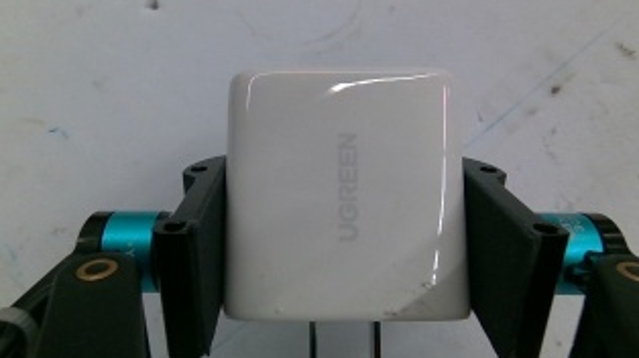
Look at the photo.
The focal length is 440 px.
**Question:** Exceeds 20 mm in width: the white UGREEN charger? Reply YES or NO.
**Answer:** YES

